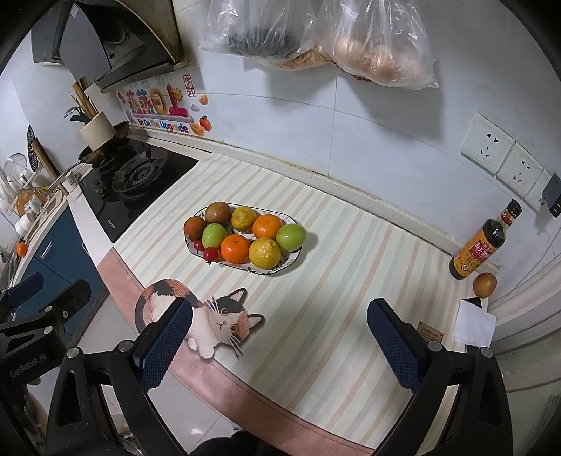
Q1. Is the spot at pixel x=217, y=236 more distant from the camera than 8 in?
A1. yes

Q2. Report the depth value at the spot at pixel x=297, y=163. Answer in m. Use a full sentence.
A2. From where the picture was taken, the spot at pixel x=297, y=163 is about 0.561 m away.

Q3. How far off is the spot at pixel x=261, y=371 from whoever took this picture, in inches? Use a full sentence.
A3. Seen from the camera, the spot at pixel x=261, y=371 lies at a depth of 13.3 in.

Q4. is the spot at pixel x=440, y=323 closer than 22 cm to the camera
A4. no

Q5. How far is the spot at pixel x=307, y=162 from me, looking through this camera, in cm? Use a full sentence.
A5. The spot at pixel x=307, y=162 sits 54.0 cm from the camera.

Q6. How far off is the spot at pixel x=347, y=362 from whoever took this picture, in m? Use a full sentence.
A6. The camera is separated from the spot at pixel x=347, y=362 by 0.335 m.

